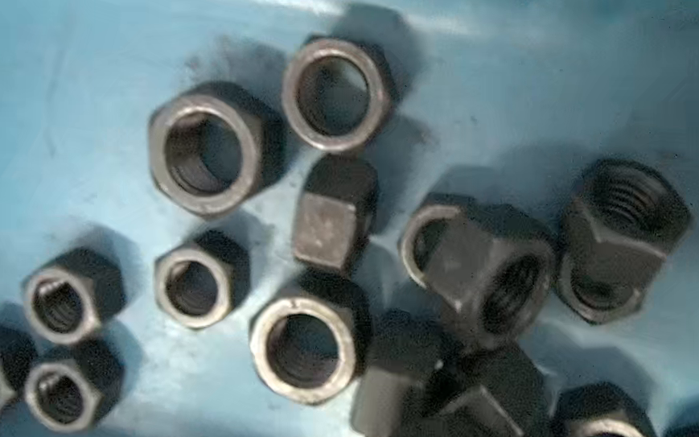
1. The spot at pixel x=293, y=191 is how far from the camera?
Measured from the camera, the spot at pixel x=293, y=191 is 123 mm away.
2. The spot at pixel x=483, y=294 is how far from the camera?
Measured from the camera, the spot at pixel x=483, y=294 is 96 mm away.
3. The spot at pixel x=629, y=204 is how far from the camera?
Measured from the camera, the spot at pixel x=629, y=204 is 99 mm away.
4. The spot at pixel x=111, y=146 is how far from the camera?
Measured from the camera, the spot at pixel x=111, y=146 is 130 mm away.
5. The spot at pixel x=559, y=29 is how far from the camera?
Measured from the camera, the spot at pixel x=559, y=29 is 101 mm away.
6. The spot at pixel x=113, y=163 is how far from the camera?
Measured from the camera, the spot at pixel x=113, y=163 is 131 mm away.
